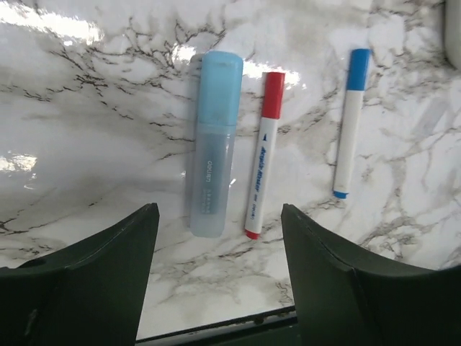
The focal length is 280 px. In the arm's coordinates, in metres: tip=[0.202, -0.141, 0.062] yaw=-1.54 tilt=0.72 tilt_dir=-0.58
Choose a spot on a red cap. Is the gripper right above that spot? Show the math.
Red cap: pixel (276, 78)
Where the gripper would land: (191, 185)
Offset right in the image: about 0.060 m
Offset up in the image: about 0.068 m
Image right, in the arm's axes = (cos(yaw), sin(yaw)) = (cos(-1.54), sin(-1.54)) = (0.031, -1.000)
Image up, in the arm's axes = (-sin(yaw), cos(yaw)) = (1.000, 0.031)
Move = offset right * image right + offset up * image up = 0.060 * (0.031, -1.000) + 0.068 * (1.000, 0.031) = (0.070, -0.058) m
Goal = tip + move = (0.202, -0.141) + (0.070, -0.058) = (0.272, -0.199) m
Length of the move = sqrt(0.070^2 + (-0.058)^2) = 0.091 m
Lined up (within 0.02 m)? 0.091 >= 0.02, so no
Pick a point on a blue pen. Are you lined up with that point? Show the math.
Blue pen: pixel (361, 55)
Where the gripper would land: (191, 185)
Offset right in the image: about 0.135 m
Offset up in the image: about 0.085 m
Image right, in the arm's axes = (cos(yaw), sin(yaw)) = (cos(-1.54), sin(-1.54)) = (0.031, -1.000)
Image up, in the arm's axes = (-sin(yaw), cos(yaw)) = (1.000, 0.031)
Move = offset right * image right + offset up * image up = 0.135 * (0.031, -1.000) + 0.085 * (1.000, 0.031) = (0.089, -0.132) m
Goal = tip + move = (0.202, -0.141) + (0.089, -0.132) = (0.291, -0.273) m
Length of the move = sqrt(0.089^2 + (-0.132)^2) = 0.159 m
Lined up (within 0.02 m)? 0.159 >= 0.02, so no
